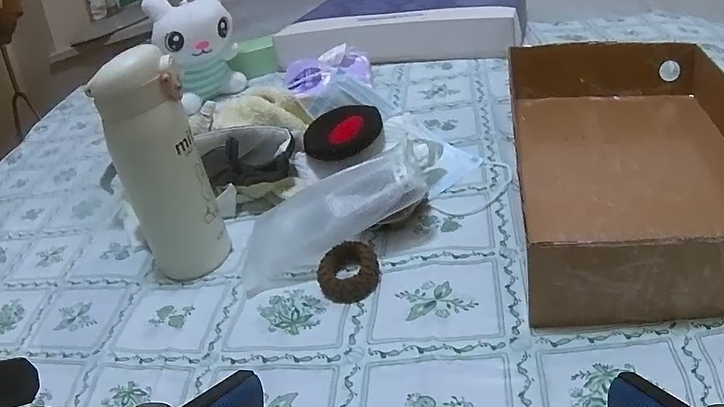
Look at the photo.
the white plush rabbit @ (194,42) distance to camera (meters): 0.627
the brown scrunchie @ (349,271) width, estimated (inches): 1.7
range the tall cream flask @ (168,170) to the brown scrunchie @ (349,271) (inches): 6.0
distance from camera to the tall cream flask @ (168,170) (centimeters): 34.7
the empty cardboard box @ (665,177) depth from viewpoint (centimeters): 42.3
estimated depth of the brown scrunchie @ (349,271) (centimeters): 38.5
